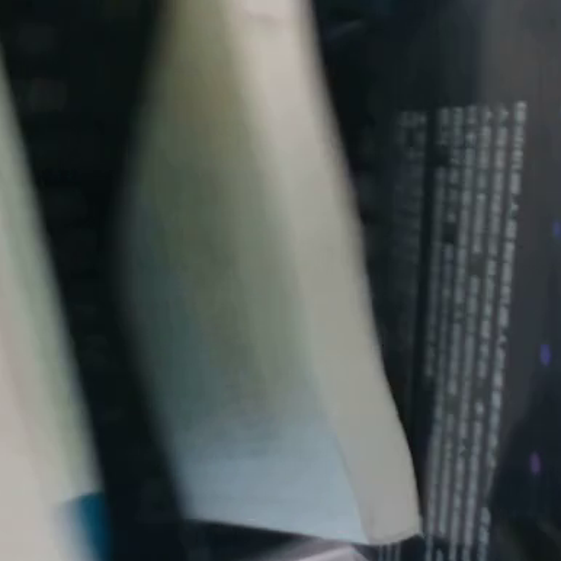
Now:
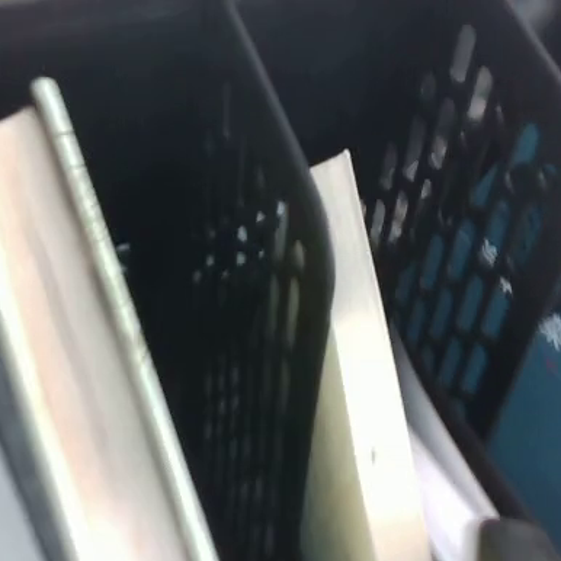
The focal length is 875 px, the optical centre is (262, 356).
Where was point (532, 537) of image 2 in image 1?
on the gripper
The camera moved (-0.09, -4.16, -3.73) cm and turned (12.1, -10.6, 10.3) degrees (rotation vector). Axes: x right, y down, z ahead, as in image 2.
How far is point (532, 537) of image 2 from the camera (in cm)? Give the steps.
Match in image 1: it moves with the camera, so can't triangulate
Depth ~ 10.2 cm
